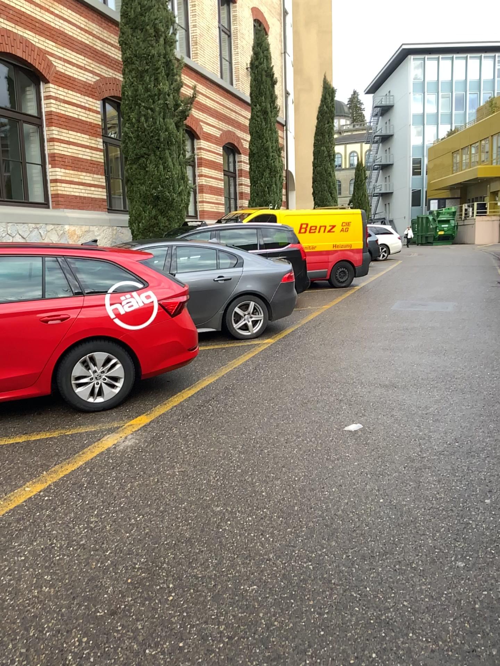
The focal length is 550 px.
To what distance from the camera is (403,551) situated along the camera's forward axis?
265 centimetres

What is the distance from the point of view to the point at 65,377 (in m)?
4.60

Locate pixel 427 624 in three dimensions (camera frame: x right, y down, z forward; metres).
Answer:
(0.70, 1.18, 2.19)

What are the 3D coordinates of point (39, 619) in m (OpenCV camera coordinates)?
(-0.85, 1.19, 2.25)

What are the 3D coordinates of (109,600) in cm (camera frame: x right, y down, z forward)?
(-59, 117, 236)

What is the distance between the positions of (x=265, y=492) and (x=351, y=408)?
1.58 m

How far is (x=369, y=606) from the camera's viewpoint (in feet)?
7.51

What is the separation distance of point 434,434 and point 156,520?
218cm

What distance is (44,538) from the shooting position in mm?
2807

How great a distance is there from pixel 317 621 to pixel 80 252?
3658 millimetres

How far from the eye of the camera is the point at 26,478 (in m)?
3.48

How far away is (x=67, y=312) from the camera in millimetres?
4574

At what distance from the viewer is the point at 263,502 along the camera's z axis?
125 inches

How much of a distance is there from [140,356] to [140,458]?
1.29 m

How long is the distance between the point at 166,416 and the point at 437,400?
2302 mm

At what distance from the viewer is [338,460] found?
146 inches

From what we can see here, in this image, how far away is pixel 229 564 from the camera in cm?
259

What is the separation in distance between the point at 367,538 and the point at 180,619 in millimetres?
1030
